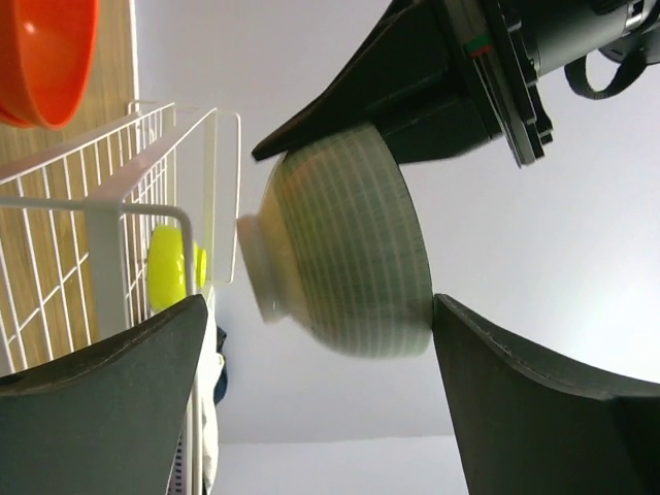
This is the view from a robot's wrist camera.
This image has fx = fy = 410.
From the tips of the fingers, how far is it to the pale blue bowl near (345, 242) (cm)?
Answer: 2.9
